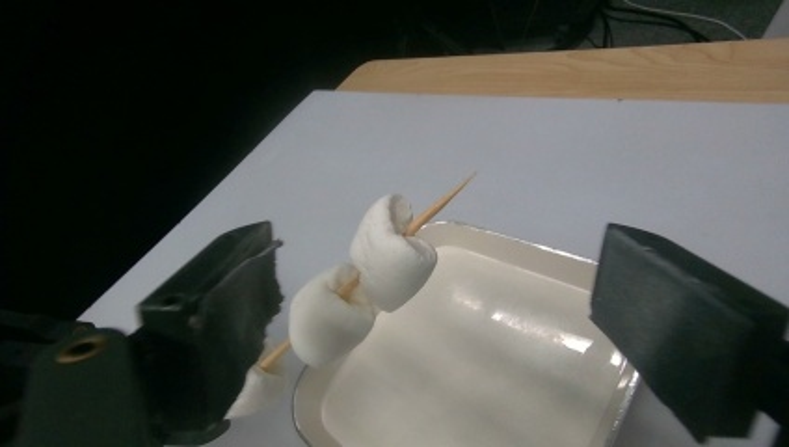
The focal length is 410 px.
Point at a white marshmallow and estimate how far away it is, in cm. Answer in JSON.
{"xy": [330, 325], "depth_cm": 11.2}
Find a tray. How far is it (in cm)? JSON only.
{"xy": [488, 367], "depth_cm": 20.6}
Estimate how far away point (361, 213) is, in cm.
33.6
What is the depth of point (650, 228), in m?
0.216
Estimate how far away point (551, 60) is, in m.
0.385
